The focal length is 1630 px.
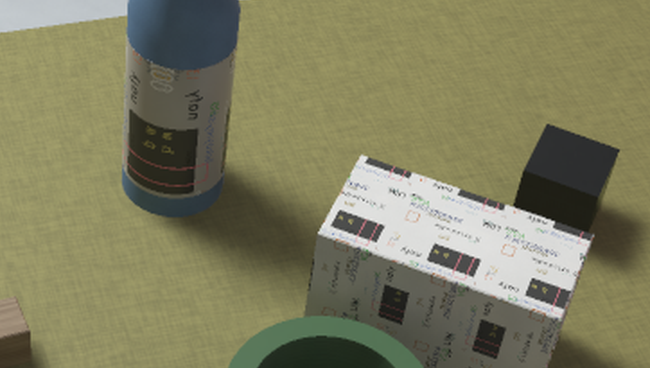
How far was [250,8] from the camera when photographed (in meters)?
1.039

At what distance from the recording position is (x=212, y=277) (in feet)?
2.866

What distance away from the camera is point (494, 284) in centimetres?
78.8

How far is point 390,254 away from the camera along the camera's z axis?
0.795 metres
